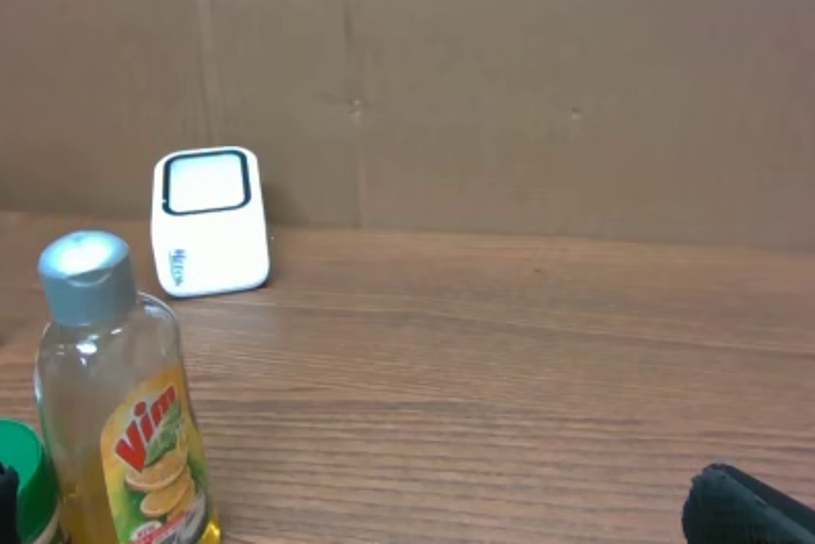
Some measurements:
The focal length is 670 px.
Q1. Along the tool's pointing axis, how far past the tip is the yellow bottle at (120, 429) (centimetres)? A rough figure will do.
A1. 13 centimetres.

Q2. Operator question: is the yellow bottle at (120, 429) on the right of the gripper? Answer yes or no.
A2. No.

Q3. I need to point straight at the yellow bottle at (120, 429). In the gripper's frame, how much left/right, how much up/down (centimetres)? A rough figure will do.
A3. Left 9 centimetres; down 9 centimetres.

